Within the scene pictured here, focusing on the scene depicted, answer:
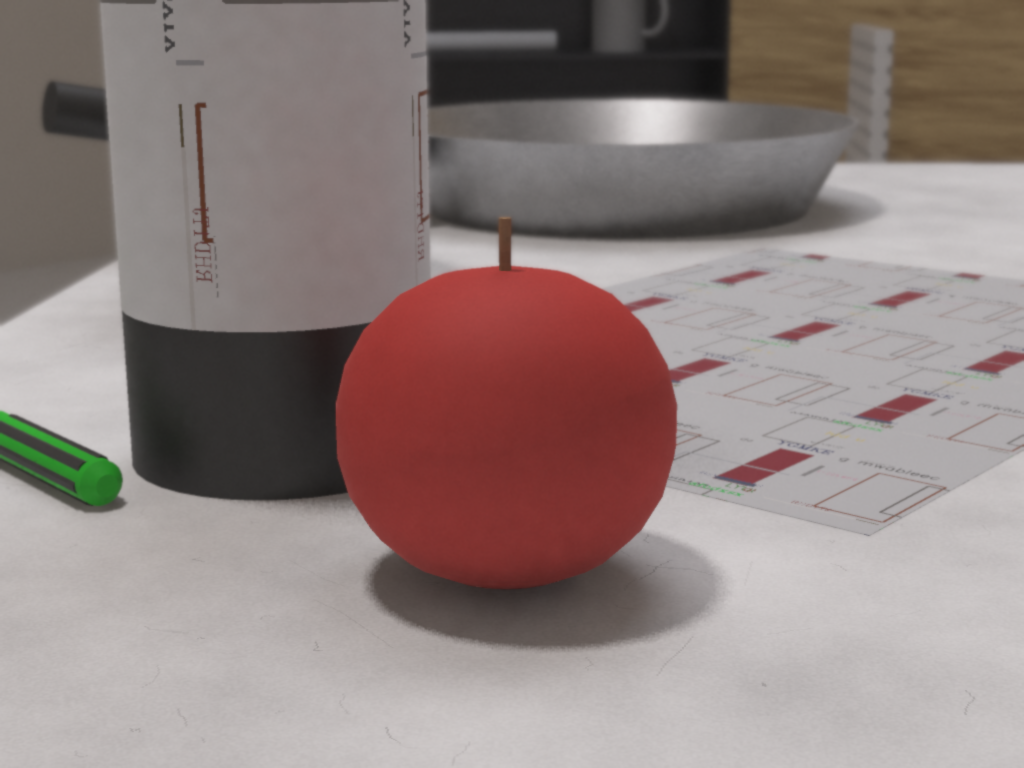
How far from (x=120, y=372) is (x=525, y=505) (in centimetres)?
23.6

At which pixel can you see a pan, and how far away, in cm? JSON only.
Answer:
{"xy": [596, 173], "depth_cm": 69.6}

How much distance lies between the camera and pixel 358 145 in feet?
1.167

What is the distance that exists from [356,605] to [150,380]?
95 millimetres

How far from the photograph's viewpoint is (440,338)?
0.289m

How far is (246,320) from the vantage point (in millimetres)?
357

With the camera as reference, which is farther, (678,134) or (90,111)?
(678,134)

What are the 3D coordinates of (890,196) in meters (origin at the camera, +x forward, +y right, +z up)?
(0.847, 0.202, 0.100)

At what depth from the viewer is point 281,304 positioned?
0.357m

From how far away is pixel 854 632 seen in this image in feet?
0.963

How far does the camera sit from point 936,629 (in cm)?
29.5

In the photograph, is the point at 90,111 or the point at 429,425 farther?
the point at 90,111

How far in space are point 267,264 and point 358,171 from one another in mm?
29

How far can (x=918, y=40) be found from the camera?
13.441 feet

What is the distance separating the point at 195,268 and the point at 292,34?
2.22 inches

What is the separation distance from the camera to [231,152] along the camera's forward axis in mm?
348

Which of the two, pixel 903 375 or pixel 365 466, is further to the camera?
pixel 903 375

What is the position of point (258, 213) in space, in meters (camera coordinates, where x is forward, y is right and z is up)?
(0.351, -0.056, 0.038)
